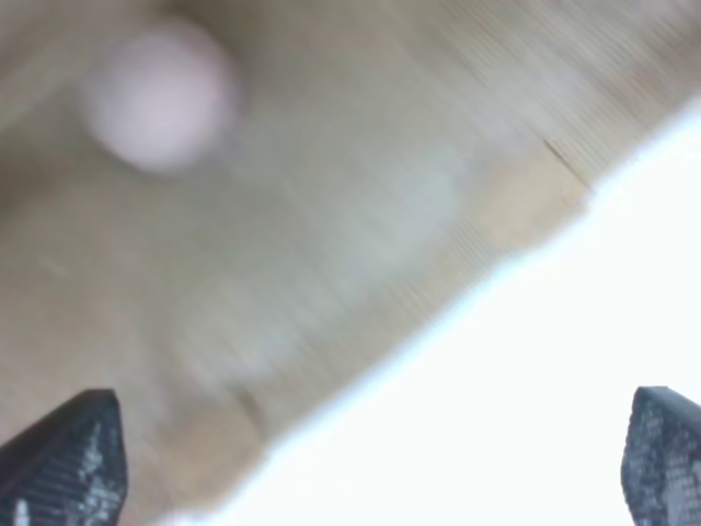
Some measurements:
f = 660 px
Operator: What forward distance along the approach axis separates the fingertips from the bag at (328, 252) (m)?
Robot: 0.199 m.
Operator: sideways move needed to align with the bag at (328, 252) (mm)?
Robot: 14 mm to the left.
